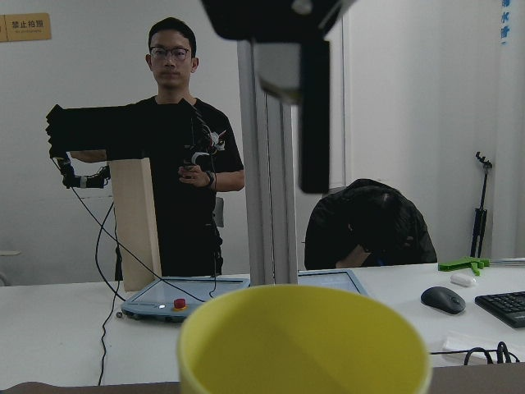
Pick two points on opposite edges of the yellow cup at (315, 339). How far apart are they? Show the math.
Actual size ≈ 7.0 cm
Edge pixels: (179, 339), (421, 339)
Size in the image = 421 − 179 = 242 px
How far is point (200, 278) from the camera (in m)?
1.133
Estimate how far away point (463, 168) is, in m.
2.470
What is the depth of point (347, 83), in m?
2.356
